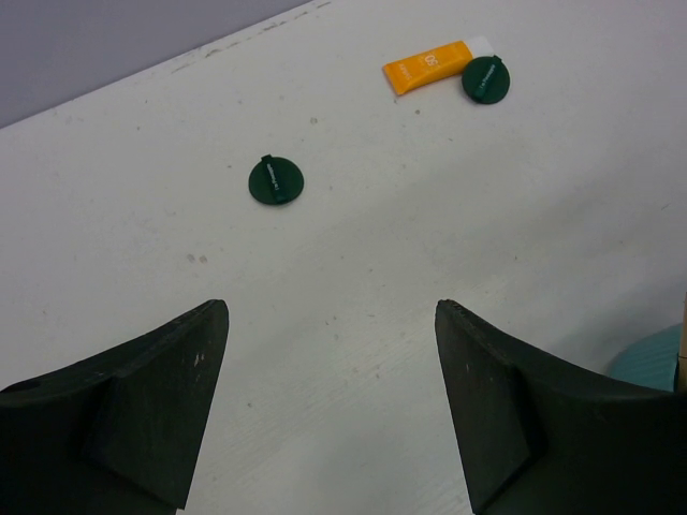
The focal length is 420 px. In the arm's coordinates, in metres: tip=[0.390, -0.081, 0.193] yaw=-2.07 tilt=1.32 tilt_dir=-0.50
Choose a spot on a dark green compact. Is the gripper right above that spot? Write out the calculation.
Dark green compact: at (276, 179)
Spot straight below the gripper: (340, 391)
Gap right in the image ~ -0.060 m
Gap up in the image ~ 0.187 m
Image right, in the arm's axes = (cos(yaw), sin(yaw)) = (cos(-2.07), sin(-2.07)) = (-0.479, -0.878)
Image up, in the arm's axes = (-sin(yaw), cos(yaw)) = (0.878, -0.479)
Move = gap right * image right + gap up * image up = -0.060 * (-0.479, -0.878) + 0.187 * (0.878, -0.479) = (0.193, -0.037) m
Goal = tip + move = (0.390, -0.081) + (0.193, -0.037) = (0.583, -0.118) m
Length of the move = sqrt(0.193**2 + (-0.037)**2) = 0.197 m
Lined up (within 0.02 m)? 0.197 >= 0.02, so no
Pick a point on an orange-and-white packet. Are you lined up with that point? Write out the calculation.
Orange-and-white packet: at (435, 69)
Spot straight below the gripper: (340, 391)
Gap right in the image ~ 0.099 m
Gap up in the image ~ 0.322 m
Image right, in the arm's axes = (cos(yaw), sin(yaw)) = (cos(-2.07), sin(-2.07)) = (-0.479, -0.878)
Image up, in the arm's axes = (-sin(yaw), cos(yaw)) = (0.878, -0.479)
Move = gap right * image right + gap up * image up = 0.099 * (-0.479, -0.878) + 0.322 * (0.878, -0.479) = (0.235, -0.241) m
Goal = tip + move = (0.390, -0.081) + (0.235, -0.241) = (0.625, -0.322) m
Length of the move = sqrt(0.235**2 + (-0.241)**2) = 0.337 m
Lined up (within 0.02 m)? 0.337 >= 0.02, so no
